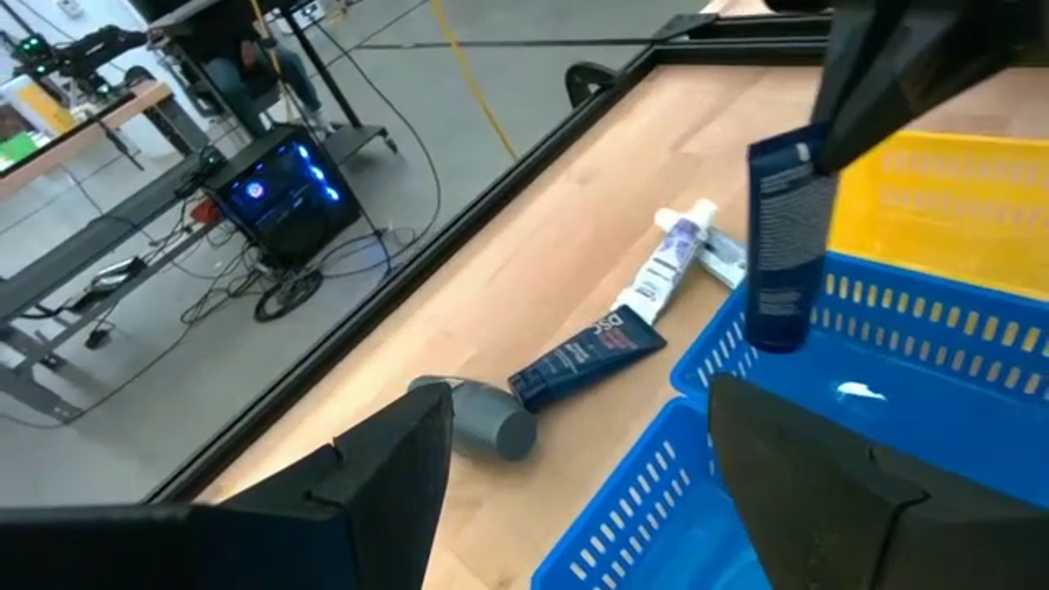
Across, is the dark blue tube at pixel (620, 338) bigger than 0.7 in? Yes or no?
Yes.

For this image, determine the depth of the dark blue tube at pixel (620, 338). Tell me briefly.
Somewhere near 13.9 in.

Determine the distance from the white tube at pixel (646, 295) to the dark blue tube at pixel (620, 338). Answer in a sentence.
I get 1.6 in.

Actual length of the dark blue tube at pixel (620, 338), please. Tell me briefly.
4.0 in or so.

